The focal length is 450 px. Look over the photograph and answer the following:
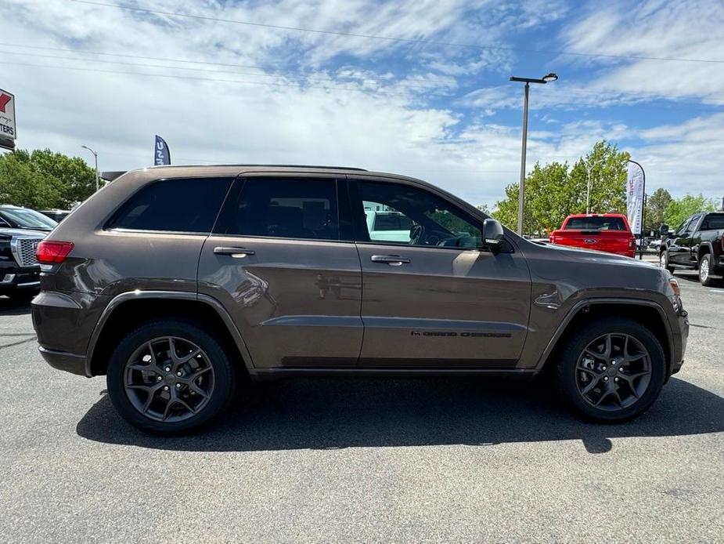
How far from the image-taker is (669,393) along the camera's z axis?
3928mm

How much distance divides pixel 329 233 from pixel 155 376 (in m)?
1.55

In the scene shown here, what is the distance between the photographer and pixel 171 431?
9.97 ft

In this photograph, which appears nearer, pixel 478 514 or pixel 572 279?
pixel 478 514

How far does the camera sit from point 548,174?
4534 centimetres

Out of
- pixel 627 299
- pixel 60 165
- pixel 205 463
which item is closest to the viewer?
pixel 205 463

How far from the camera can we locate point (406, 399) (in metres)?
3.82

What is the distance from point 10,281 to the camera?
23.7 ft

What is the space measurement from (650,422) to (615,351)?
0.60 metres

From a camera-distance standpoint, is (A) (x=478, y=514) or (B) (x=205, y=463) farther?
(B) (x=205, y=463)

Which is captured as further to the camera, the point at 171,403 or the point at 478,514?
the point at 171,403

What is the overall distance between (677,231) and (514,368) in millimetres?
14232

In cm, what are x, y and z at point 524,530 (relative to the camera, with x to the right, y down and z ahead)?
(79, 125, 216)

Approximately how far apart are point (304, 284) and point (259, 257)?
35cm

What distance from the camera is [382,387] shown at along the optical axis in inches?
161

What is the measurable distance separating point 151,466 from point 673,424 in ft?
12.0

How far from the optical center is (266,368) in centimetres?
308

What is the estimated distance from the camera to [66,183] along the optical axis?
2283 inches

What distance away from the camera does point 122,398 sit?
3.01m

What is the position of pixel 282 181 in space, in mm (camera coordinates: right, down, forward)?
(-582, -660, 3256)

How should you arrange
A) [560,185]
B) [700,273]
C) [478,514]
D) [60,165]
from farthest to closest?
[60,165] > [560,185] > [700,273] > [478,514]

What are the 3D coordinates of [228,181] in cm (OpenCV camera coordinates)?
(-95, -65, 320)

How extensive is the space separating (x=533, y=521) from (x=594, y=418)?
138cm
